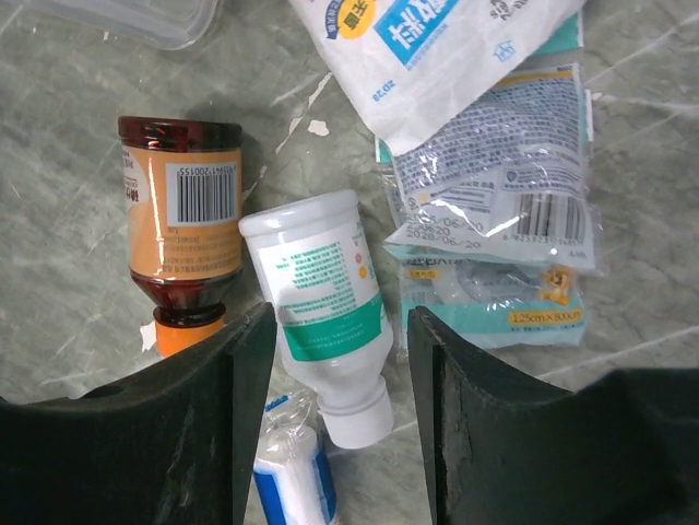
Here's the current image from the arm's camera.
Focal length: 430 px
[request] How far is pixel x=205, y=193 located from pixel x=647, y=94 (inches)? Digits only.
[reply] 6.4
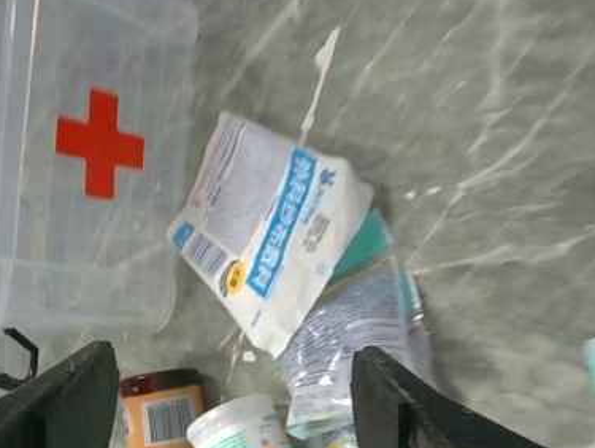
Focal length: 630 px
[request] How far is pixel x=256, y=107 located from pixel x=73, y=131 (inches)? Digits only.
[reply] 3.9
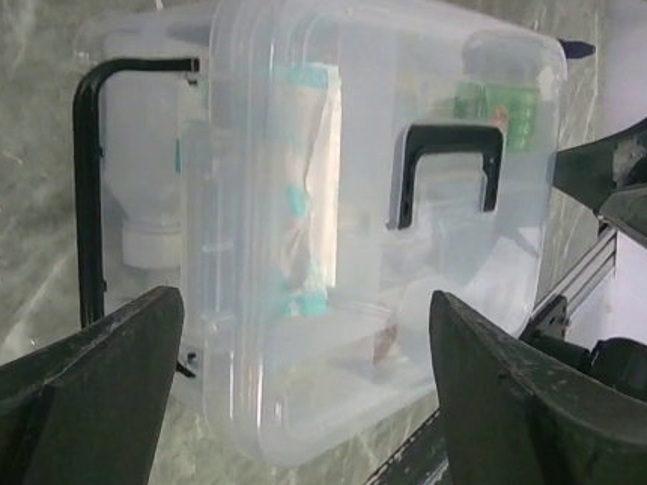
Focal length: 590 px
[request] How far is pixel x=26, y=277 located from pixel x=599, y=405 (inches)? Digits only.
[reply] 9.8
